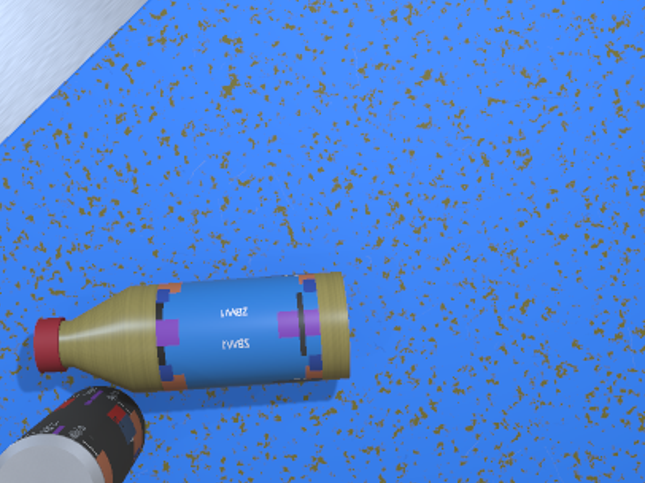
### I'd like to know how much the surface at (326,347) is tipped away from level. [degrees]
16 degrees.

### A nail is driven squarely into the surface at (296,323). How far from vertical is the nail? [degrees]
11 degrees.

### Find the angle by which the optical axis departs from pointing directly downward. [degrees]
3 degrees.

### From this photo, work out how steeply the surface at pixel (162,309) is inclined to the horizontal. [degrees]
37 degrees.

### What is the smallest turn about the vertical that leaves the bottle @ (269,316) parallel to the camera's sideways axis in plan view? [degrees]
4 degrees.

